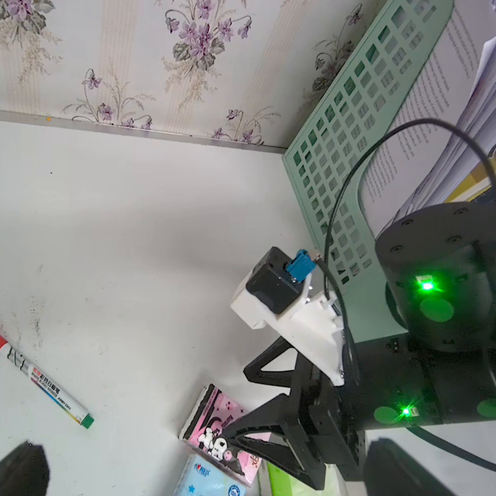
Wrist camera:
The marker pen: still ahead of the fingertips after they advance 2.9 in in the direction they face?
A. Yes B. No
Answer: A
